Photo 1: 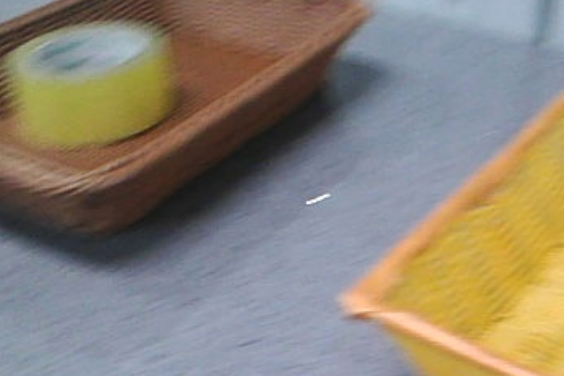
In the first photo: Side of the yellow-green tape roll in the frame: left.
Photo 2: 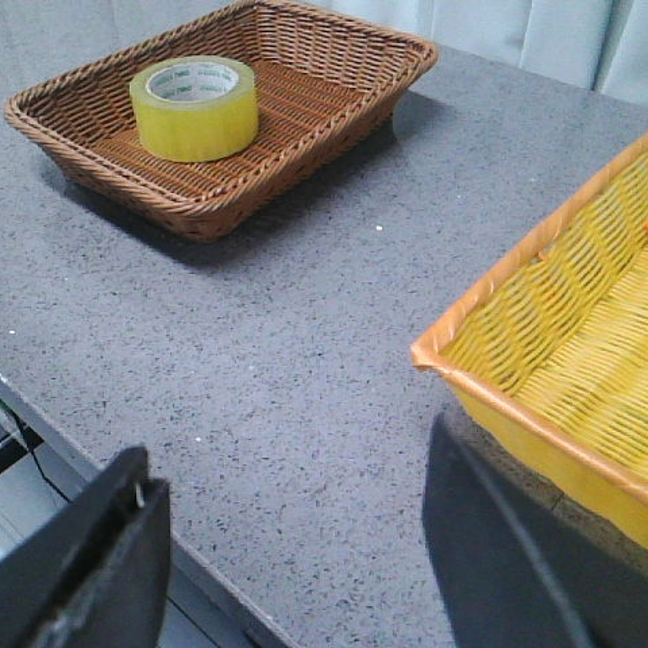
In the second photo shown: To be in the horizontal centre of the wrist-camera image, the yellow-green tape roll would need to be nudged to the right.
